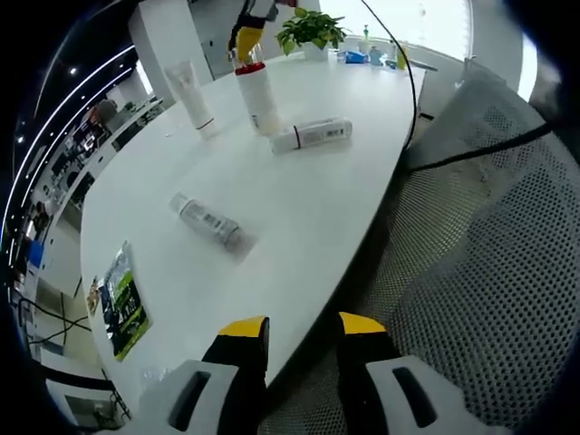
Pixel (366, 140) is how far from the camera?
0.252 metres.

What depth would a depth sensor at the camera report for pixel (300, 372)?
0.126 metres.

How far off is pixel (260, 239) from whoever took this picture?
0.188 metres.

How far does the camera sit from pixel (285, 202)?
0.208 metres.

